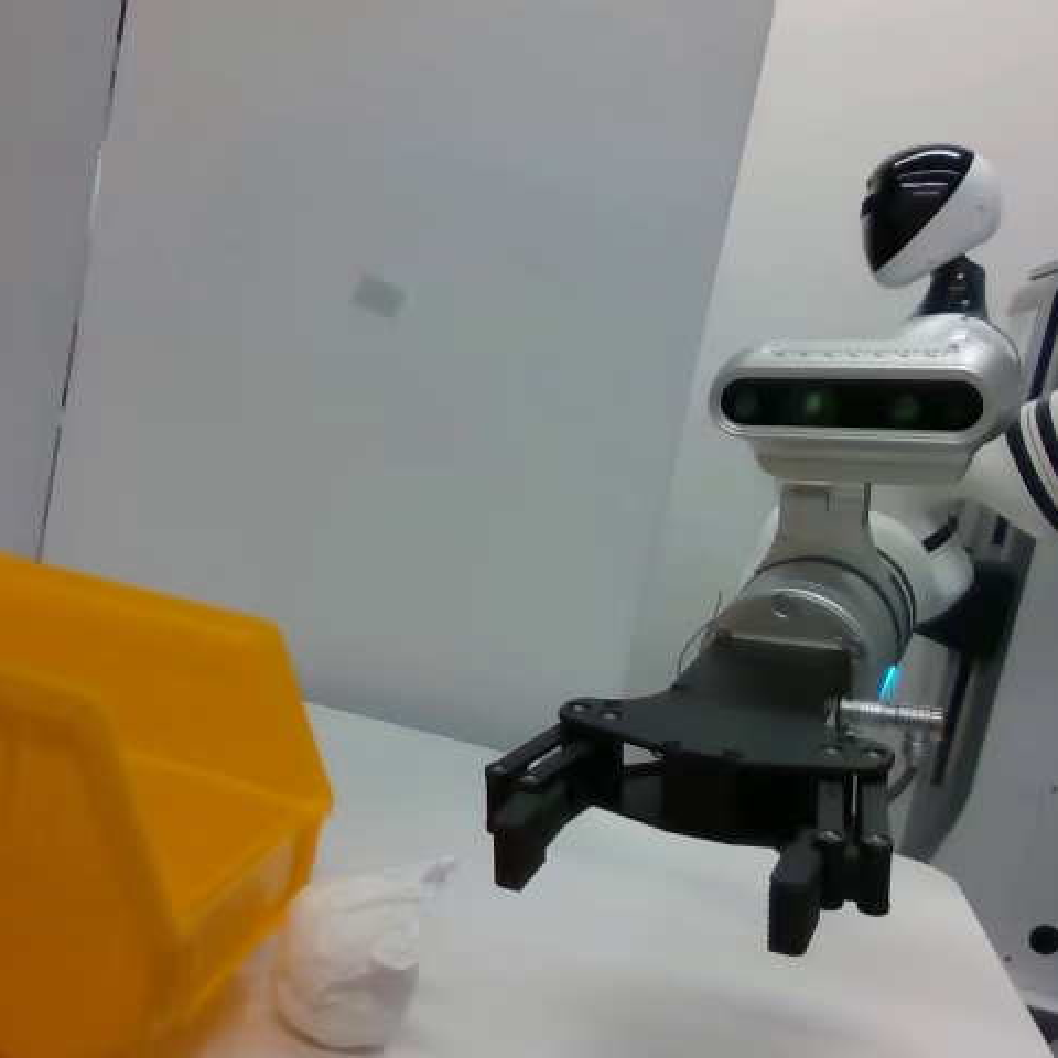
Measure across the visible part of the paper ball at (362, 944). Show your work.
True size ≈ 4.4 cm
Endpoints: (288, 919), (418, 963)
Size in pixels = √((418 − 288)² + (963 − 919)²) = 137 px
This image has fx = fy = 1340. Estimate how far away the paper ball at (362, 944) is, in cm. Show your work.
Depth = focal length × true size ÷ size in pixels = 1340 × 4.4 ÷ 137 = 43.0 cm
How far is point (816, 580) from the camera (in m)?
0.47
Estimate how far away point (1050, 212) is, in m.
2.23
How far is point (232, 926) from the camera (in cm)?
42.0
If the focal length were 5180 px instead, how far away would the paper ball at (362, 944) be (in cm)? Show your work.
Depth = focal length × true size ÷ size in pixels = 5180 × 4.4 ÷ 137 = 166.4 cm
